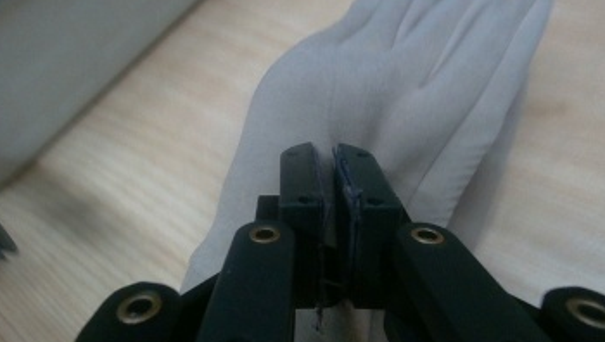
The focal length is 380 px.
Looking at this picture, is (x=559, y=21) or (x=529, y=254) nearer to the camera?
(x=529, y=254)

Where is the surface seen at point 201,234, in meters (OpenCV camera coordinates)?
(-0.044, 0.027, 0.163)

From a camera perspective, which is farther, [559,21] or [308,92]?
[559,21]

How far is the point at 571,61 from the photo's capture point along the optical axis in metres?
0.179

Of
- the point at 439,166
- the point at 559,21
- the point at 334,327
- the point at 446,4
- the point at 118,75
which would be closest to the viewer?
the point at 334,327

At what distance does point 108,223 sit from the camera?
17.3cm

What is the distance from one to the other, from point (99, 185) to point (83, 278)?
4.6 centimetres

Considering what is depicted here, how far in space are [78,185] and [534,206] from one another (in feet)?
0.679

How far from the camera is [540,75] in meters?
0.178

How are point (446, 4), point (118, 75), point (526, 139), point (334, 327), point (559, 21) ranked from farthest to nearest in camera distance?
1. point (118, 75)
2. point (559, 21)
3. point (526, 139)
4. point (446, 4)
5. point (334, 327)

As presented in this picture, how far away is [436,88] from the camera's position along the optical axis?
0.113 m

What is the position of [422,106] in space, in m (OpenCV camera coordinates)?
(0.035, -0.019, 0.111)

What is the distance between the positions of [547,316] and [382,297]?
2.7 cm

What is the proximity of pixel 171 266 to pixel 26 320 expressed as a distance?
0.066m

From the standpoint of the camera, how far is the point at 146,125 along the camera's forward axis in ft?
0.652

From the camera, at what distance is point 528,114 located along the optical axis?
0.169 meters

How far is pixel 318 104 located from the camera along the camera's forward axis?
11.7 centimetres

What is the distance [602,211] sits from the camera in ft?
0.475

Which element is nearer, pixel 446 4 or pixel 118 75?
pixel 446 4

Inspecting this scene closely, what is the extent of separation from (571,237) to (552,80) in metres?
0.076

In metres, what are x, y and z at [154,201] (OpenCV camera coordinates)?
(-0.070, 0.014, 0.175)

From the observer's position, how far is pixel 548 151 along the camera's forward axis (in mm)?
159
